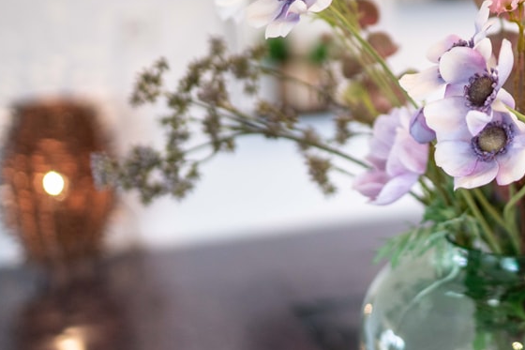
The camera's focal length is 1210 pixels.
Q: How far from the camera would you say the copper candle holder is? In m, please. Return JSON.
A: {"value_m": 1.58}
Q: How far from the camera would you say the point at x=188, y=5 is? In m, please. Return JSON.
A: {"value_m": 1.78}
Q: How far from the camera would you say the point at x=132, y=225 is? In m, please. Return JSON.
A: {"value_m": 1.81}
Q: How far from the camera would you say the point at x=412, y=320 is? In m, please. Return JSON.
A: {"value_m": 0.78}
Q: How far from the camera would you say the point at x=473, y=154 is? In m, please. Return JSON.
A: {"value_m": 0.67}
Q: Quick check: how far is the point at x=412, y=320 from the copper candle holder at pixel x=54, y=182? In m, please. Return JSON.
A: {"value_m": 0.94}
